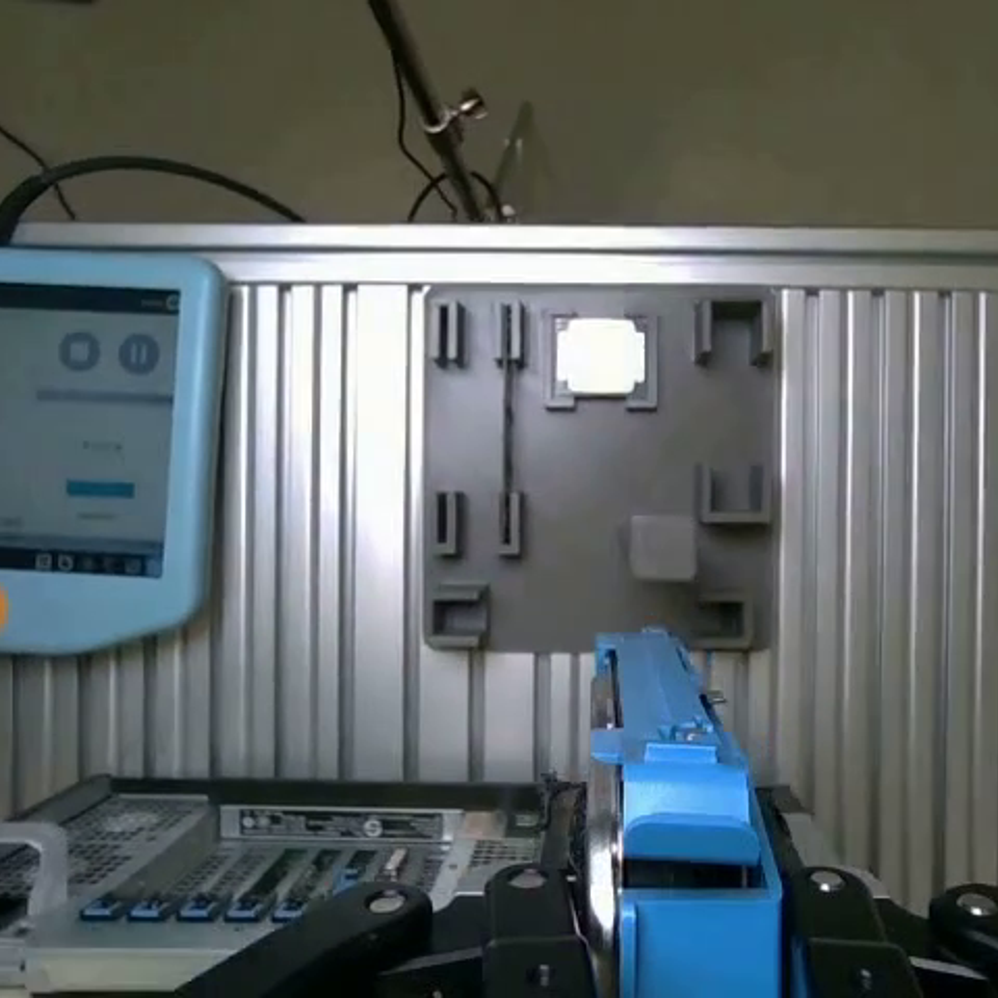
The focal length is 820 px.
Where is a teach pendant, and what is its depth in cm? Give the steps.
Position in the image: (53, 450)
Edges: (75, 252), (75, 653)
Span in the image = 653 − 252 = 401 px
Physical span ≈ 22.5 cm
Depth = focal length × physical span / span in the image = 820 × 22.5 / 401 = 46.0 cm
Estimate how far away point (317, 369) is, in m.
0.49
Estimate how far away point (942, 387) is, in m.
0.49
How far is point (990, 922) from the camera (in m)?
0.09
